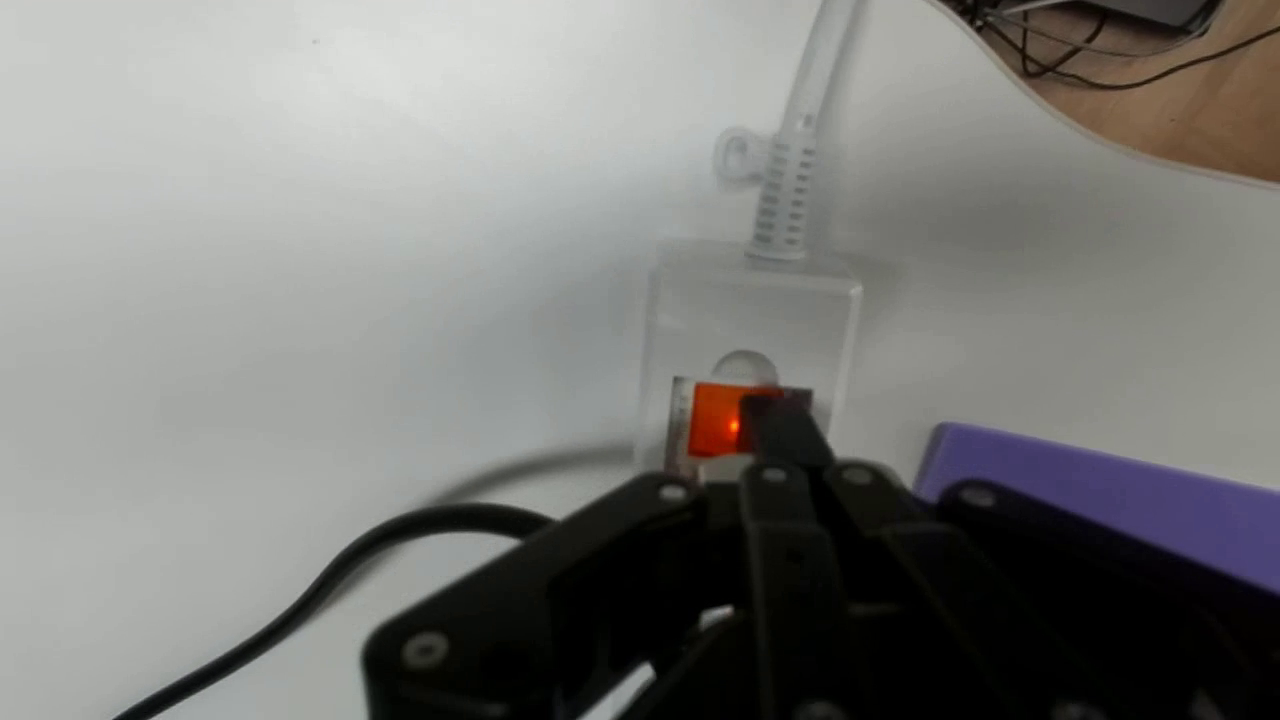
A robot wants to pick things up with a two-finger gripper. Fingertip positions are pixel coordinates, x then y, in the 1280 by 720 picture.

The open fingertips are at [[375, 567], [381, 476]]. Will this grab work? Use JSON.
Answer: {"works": false, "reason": "slips"}

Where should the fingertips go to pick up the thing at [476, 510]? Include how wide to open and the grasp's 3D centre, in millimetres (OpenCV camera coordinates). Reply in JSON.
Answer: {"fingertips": [[340, 490], [410, 557]], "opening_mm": 29, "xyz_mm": [-81, 49, 223]}

